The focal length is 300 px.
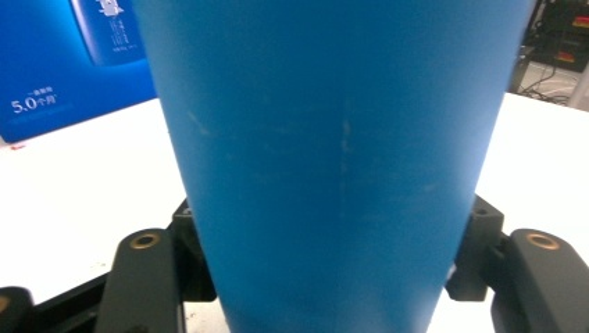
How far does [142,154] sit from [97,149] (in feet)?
0.152

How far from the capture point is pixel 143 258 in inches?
2.54

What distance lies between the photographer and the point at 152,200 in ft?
0.675

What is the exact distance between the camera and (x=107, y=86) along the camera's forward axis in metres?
0.305

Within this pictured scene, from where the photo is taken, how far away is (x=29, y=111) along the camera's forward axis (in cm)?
27.2

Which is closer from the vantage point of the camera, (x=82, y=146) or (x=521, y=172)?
(x=521, y=172)

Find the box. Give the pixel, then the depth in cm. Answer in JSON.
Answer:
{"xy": [63, 63], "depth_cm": 27.3}

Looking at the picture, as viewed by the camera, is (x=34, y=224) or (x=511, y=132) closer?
(x=34, y=224)

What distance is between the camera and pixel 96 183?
0.223 meters

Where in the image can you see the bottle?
(334,160)

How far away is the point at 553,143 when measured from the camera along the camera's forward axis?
0.236 meters

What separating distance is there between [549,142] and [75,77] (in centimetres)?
41.7

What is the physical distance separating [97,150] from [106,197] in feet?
0.237

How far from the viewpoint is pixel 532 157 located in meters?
0.224

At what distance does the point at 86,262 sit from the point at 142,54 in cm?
22.7

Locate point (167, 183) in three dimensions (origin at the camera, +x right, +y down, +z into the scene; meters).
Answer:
(-0.092, 0.013, 0.220)

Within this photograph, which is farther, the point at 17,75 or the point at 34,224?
the point at 17,75

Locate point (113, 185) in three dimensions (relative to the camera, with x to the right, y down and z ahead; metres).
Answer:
(-0.133, 0.014, 0.220)

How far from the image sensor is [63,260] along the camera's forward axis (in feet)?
0.554
